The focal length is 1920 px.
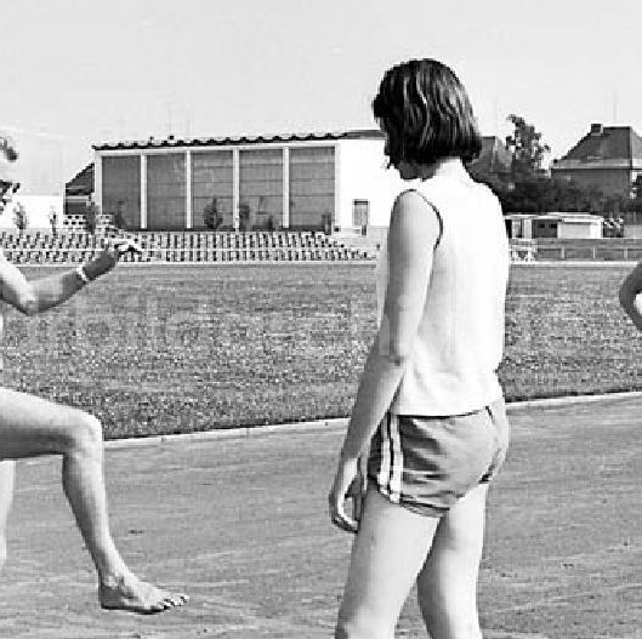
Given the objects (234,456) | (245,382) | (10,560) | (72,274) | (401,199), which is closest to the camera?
(401,199)

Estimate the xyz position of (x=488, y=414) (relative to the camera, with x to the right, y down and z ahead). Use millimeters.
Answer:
(408, 231, 4684)

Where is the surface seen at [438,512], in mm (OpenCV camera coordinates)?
(285, 466, 4638)

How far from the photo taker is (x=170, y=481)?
12.6 meters

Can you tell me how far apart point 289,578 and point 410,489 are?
4.55 meters

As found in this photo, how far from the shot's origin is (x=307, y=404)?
18.5 m

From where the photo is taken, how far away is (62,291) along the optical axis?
668 cm

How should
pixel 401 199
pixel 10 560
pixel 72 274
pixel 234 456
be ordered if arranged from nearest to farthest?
pixel 401 199, pixel 72 274, pixel 10 560, pixel 234 456

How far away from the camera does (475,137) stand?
181 inches

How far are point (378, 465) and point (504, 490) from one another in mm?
7720

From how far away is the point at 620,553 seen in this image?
9.78m

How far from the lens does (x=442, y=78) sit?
4588mm

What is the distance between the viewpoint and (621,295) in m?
7.01

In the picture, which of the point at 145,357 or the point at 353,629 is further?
the point at 145,357

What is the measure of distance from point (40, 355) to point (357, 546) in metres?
22.0

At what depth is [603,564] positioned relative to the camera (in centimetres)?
945

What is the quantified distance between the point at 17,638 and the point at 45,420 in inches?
76.1

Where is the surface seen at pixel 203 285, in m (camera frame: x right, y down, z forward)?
(-3.56, -1.03, 57.98)

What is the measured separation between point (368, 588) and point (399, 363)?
1.84 feet

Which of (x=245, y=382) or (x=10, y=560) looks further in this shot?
(x=245, y=382)

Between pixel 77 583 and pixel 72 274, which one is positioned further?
pixel 77 583

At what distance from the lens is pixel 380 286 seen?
4560mm

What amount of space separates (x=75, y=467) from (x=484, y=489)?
1.76 m
